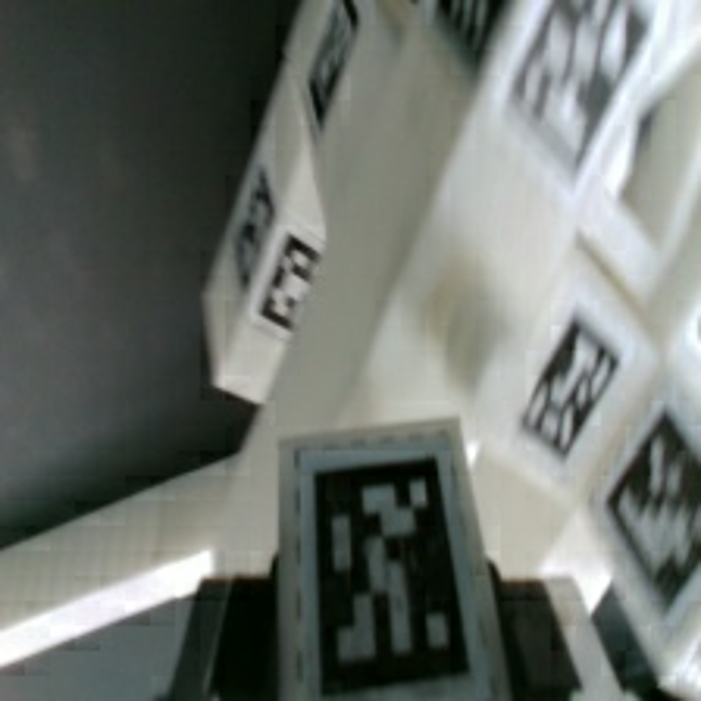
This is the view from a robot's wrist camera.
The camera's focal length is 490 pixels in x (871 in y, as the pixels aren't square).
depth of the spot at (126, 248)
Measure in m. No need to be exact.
around 0.20 metres
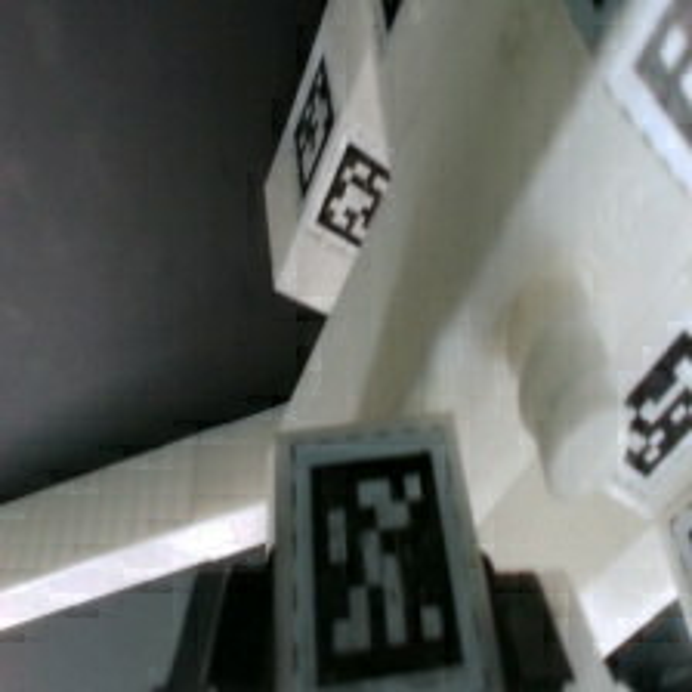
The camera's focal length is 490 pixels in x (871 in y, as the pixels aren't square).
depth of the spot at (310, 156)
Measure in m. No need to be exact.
around 0.15 metres
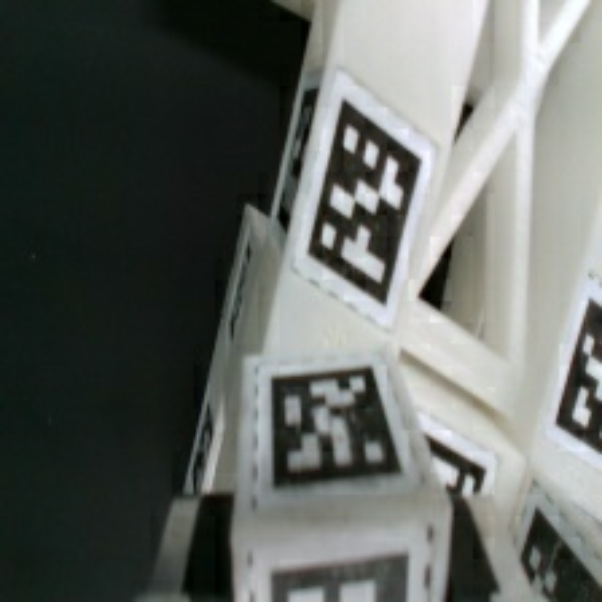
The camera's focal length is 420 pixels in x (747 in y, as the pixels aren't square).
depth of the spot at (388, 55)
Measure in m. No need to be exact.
around 0.10 metres
